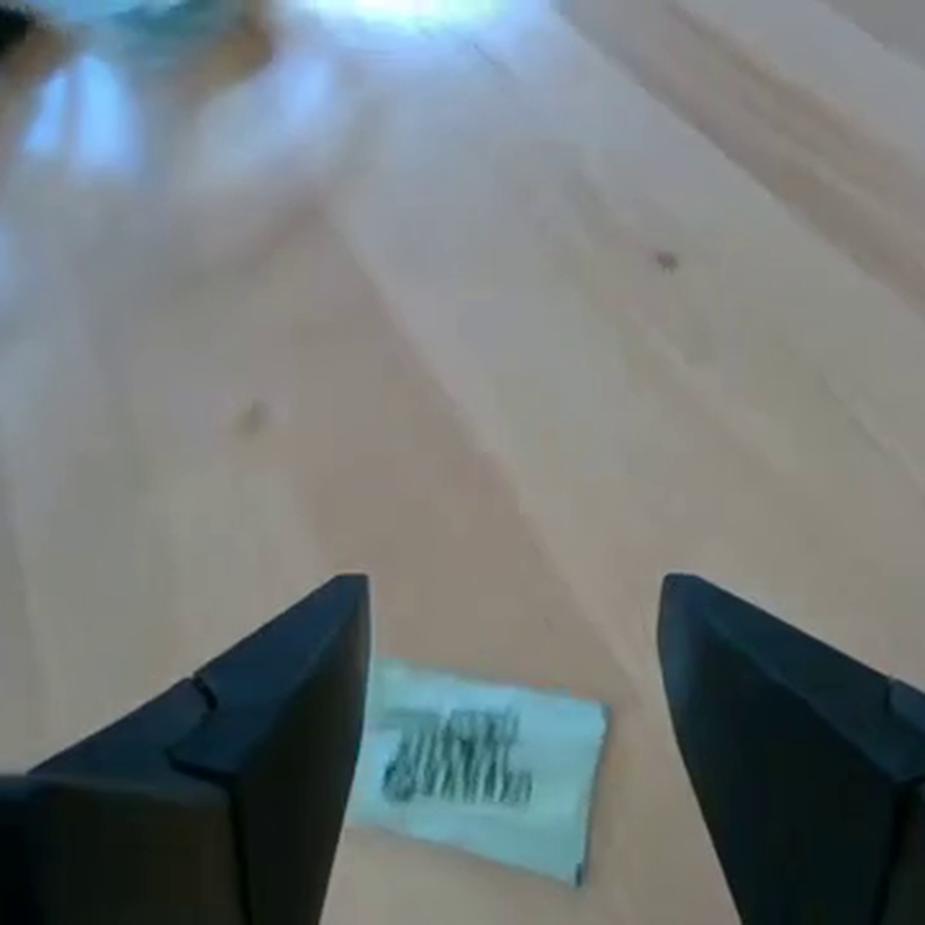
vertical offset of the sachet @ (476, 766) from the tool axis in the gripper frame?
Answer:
6.5cm down
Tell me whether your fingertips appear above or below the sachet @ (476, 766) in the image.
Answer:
above
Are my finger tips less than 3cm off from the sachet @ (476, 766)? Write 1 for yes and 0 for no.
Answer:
0
